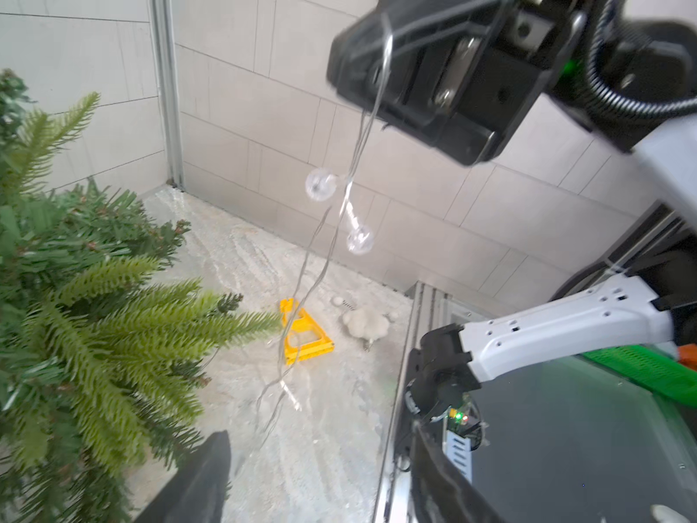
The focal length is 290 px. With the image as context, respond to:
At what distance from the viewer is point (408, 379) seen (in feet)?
1.709

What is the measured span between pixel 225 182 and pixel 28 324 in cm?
69.0

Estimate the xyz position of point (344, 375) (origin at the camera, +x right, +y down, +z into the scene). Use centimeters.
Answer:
(-0.9, 18.6, 49.9)

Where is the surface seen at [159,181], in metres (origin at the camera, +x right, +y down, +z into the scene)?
(-0.518, -0.204, 0.763)

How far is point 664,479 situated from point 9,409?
2.845 ft

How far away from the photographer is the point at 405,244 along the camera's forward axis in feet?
2.363

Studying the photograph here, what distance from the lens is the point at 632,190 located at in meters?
0.547

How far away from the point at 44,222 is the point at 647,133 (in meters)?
0.390

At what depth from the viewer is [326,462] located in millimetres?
393

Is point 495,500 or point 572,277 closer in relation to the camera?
point 495,500

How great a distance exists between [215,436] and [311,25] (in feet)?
2.130

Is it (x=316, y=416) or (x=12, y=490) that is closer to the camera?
(x=12, y=490)

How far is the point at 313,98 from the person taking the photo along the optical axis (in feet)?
1.999

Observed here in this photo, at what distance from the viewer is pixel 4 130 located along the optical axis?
0.130 m

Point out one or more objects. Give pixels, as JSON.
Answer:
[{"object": "string lights", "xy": [320, 185]}]

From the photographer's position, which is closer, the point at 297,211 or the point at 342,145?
the point at 342,145

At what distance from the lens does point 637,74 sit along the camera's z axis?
211 millimetres

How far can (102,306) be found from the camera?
16.3cm
